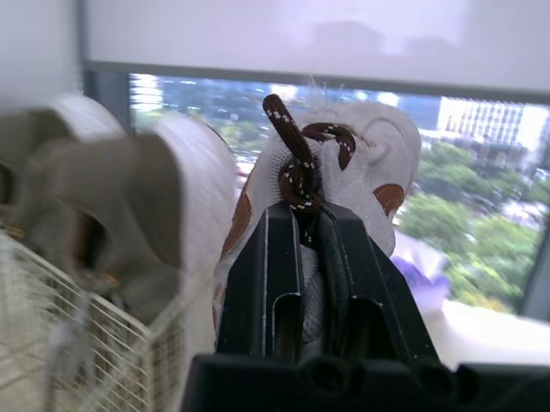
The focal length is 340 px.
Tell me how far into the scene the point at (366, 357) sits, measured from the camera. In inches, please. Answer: 2.5
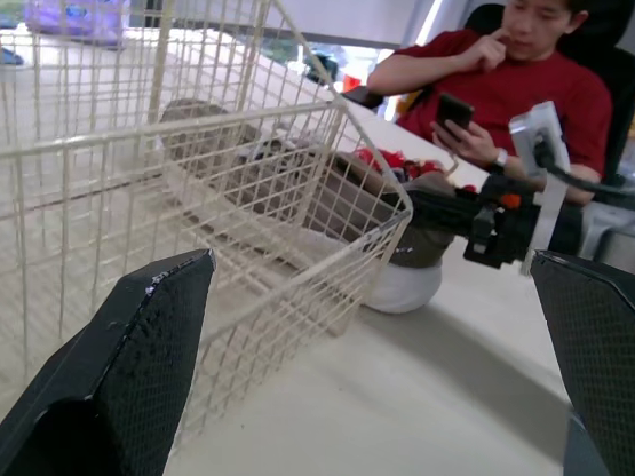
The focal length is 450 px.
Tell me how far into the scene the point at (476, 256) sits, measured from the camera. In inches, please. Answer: 11.7
